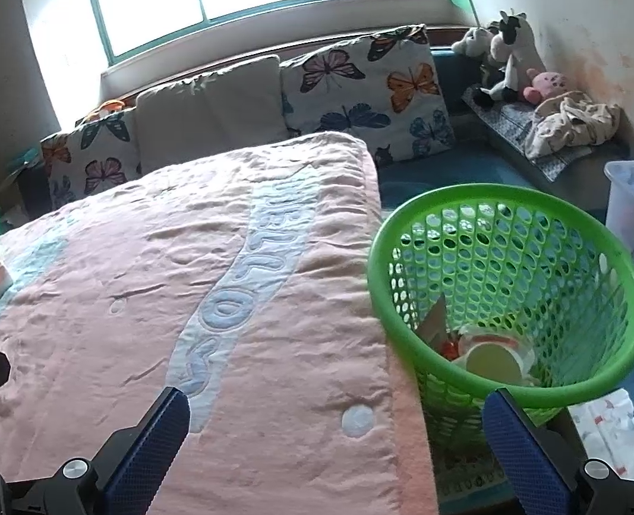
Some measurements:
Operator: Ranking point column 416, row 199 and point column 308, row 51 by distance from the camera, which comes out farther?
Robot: Point column 308, row 51
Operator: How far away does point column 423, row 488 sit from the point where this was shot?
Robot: 17.1 centimeters
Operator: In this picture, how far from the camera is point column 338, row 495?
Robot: 17.7 centimeters
